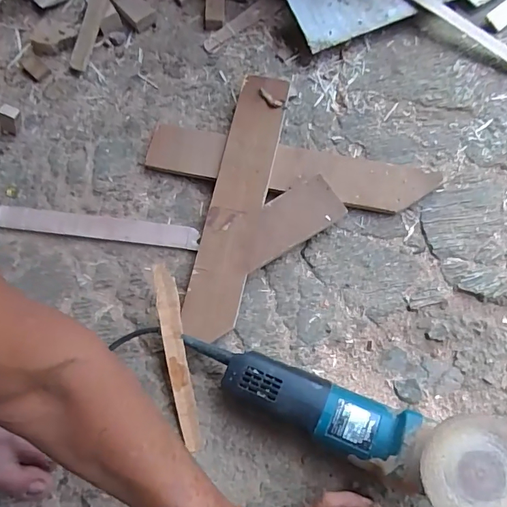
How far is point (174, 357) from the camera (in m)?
0.45
